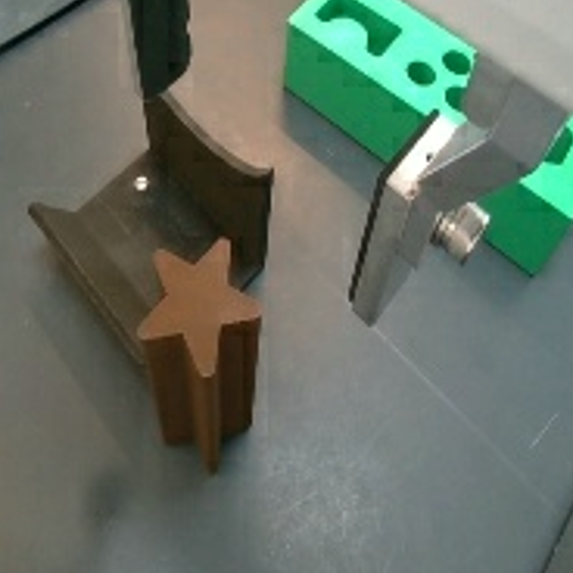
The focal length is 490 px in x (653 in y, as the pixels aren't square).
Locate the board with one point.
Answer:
[421, 101]

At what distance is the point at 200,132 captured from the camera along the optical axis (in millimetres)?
313

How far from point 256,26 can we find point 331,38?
0.354 ft

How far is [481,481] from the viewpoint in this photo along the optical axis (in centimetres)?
29.7

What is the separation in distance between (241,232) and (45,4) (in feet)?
0.909

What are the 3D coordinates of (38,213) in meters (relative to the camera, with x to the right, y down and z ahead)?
(-0.160, -0.035, 0.298)

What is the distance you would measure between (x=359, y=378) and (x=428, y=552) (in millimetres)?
82

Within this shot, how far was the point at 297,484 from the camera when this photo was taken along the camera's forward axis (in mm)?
284

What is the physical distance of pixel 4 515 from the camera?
257mm

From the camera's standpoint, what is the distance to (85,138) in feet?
1.237

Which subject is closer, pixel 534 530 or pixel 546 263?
pixel 534 530

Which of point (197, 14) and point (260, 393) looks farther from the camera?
point (197, 14)

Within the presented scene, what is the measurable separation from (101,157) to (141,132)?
1.45 inches

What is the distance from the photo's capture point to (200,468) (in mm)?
281

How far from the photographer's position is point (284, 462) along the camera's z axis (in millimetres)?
288

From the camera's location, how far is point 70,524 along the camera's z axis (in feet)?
0.854

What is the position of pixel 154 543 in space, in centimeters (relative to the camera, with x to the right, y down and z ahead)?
(-7.2, 10.5, 26.2)

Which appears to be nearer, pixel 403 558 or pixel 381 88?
pixel 403 558

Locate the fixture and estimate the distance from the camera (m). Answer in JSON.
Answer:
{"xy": [157, 207], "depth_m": 0.347}
